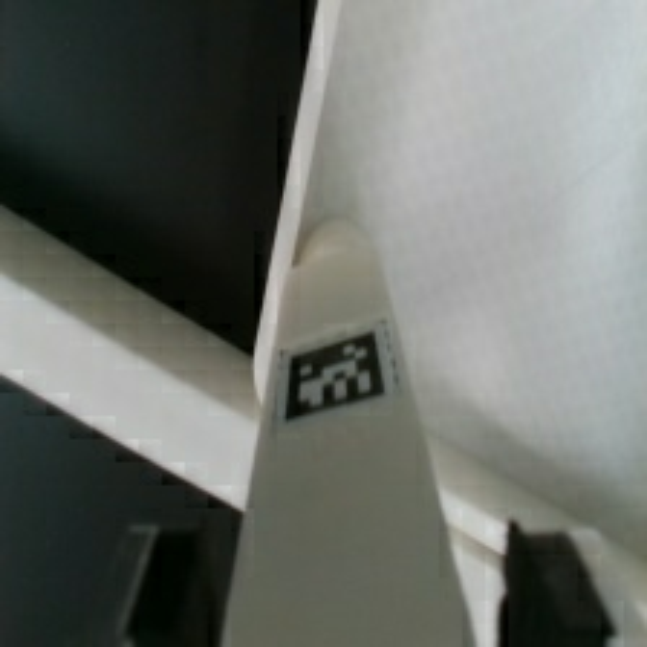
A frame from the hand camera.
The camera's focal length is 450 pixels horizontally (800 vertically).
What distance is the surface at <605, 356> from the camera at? 0.18 m
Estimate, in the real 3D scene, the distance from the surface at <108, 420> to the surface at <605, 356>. 0.19 m
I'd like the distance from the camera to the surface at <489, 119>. 0.17 m
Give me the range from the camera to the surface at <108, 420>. 0.16 m
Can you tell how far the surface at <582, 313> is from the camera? 0.18 m
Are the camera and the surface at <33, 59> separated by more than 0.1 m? yes
